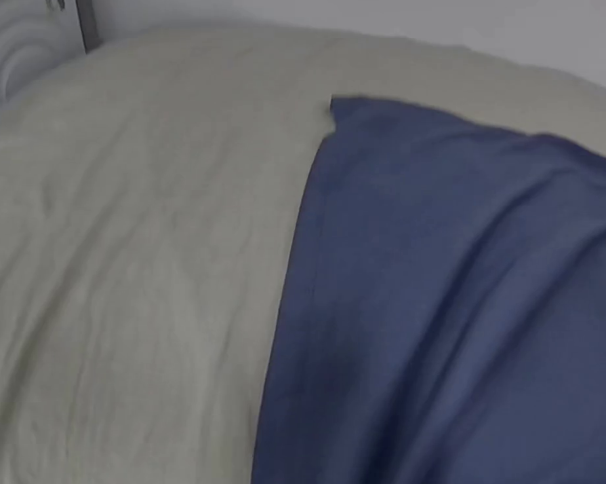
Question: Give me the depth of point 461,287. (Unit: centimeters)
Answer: 23.7 cm

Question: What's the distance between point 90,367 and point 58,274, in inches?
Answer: 3.8 in

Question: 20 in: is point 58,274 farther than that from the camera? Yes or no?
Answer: no

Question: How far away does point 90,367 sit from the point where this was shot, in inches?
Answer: 7.8 in

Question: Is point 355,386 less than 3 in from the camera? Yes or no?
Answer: no

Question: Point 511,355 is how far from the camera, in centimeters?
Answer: 19.7 cm

